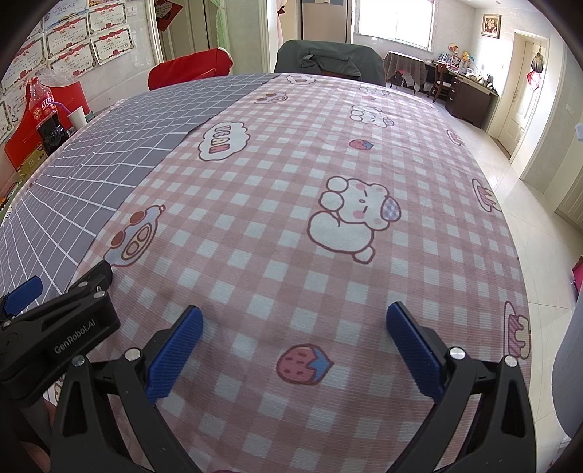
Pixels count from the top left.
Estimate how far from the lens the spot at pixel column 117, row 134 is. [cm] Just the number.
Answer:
30
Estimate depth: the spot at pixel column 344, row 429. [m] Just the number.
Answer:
0.08
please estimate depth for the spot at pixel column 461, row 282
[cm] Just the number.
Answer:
12
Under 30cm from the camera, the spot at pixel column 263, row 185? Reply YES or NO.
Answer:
YES
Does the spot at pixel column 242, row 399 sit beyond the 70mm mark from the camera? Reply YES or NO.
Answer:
YES
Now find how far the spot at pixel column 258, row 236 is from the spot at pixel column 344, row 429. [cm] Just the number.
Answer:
12
